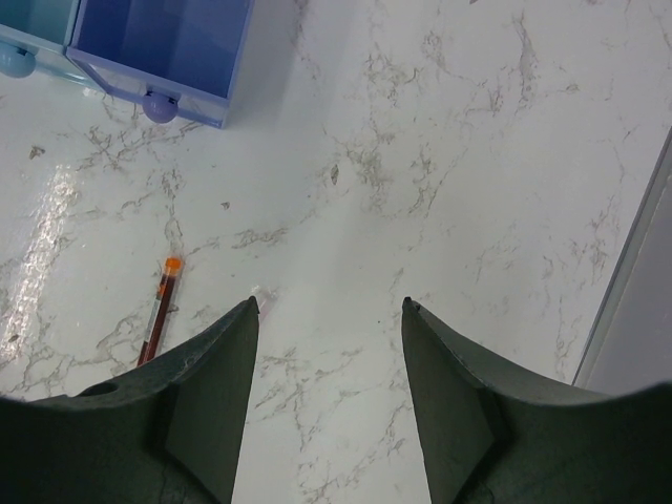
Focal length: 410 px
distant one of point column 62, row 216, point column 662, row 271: point column 662, row 271
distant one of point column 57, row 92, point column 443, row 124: point column 443, row 124
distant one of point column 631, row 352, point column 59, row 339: point column 631, row 352
